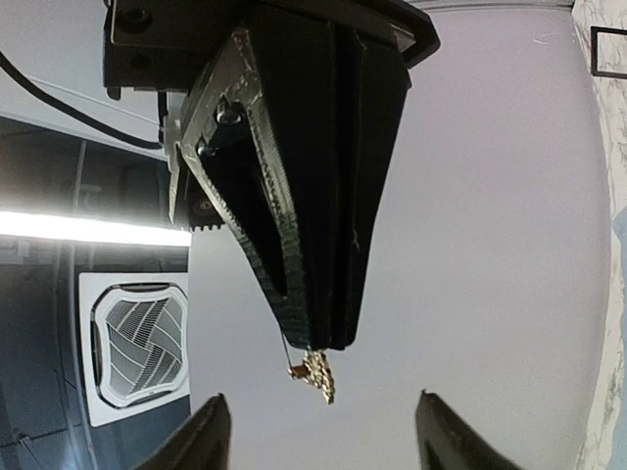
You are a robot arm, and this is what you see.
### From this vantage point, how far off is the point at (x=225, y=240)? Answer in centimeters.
78.9 cm

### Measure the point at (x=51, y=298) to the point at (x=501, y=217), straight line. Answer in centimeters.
251.7 cm

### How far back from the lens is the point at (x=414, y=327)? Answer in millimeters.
585 mm

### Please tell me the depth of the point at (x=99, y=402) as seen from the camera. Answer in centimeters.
150.3 cm

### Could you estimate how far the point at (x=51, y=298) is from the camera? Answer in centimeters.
173.6 cm

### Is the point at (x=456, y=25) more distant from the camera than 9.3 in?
Yes

